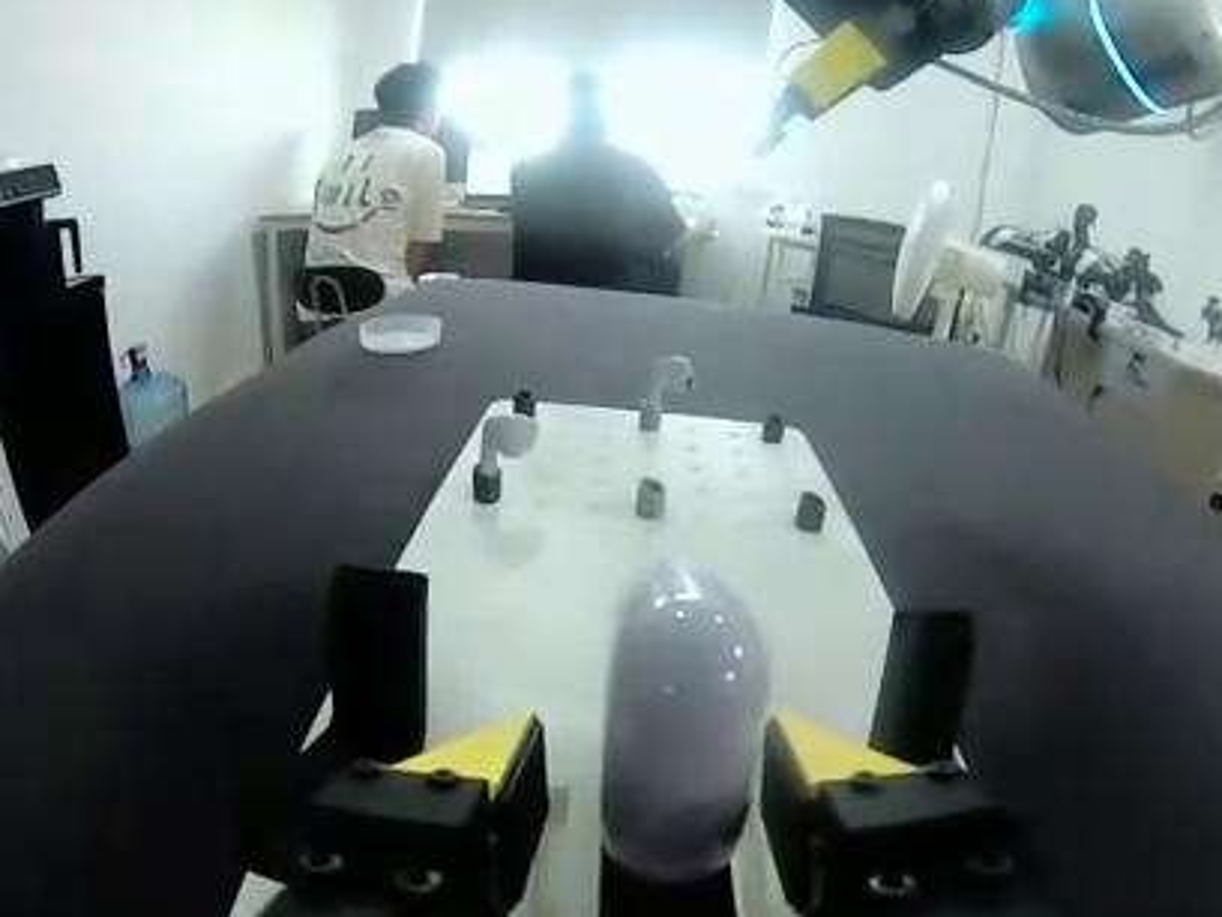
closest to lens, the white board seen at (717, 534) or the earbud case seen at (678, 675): the earbud case
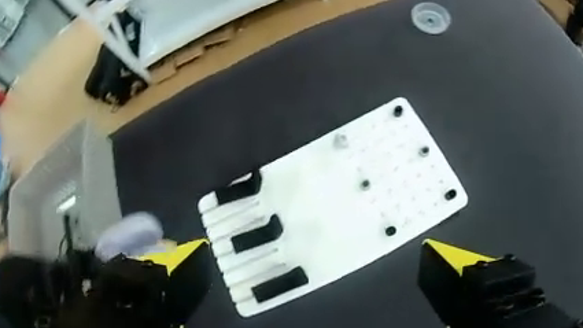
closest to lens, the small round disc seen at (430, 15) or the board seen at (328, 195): the board
